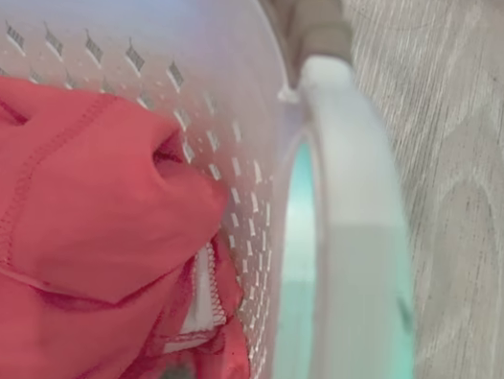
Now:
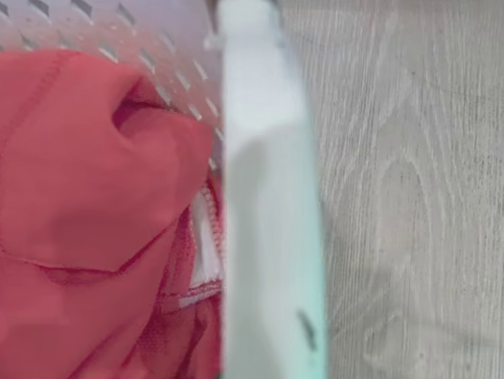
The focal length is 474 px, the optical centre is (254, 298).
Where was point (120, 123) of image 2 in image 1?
moved
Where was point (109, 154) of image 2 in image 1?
moved
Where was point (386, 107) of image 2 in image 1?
[456, 114]
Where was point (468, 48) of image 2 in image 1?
out of view
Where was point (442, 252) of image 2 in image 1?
out of view
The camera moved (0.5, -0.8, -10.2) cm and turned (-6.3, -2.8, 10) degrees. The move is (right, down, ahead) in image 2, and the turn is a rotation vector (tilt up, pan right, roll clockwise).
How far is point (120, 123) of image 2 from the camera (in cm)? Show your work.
Match in image 1: it moved, so can't triangulate
Depth by eye ≈ 12.8 cm
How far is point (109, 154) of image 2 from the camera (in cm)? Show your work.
Match in image 1: it moved, so can't triangulate
Depth by eye ≈ 12.1 cm
